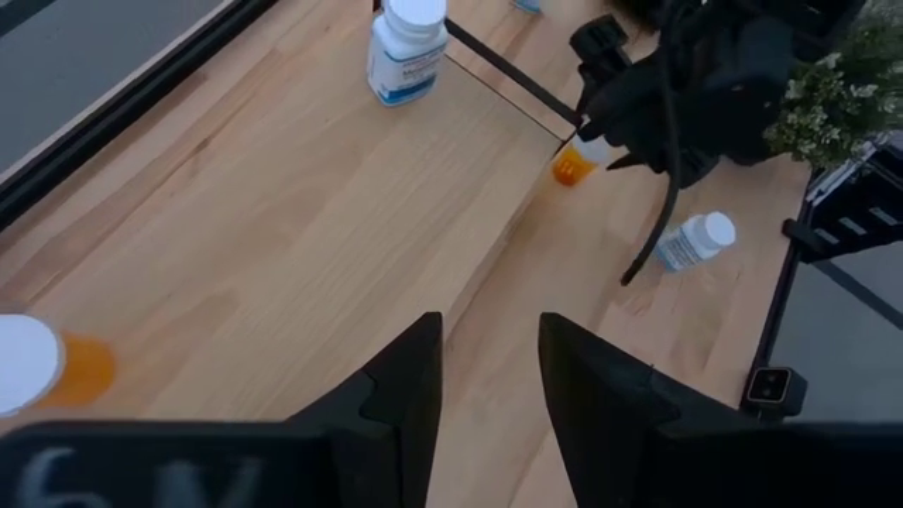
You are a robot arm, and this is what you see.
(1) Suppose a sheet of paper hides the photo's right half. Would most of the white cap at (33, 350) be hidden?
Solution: no
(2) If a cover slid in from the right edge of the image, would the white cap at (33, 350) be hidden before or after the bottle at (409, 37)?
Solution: after
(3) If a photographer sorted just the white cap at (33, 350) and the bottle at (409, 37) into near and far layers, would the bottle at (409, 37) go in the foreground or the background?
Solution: the background
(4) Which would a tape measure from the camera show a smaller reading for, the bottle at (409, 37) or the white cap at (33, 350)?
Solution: the white cap
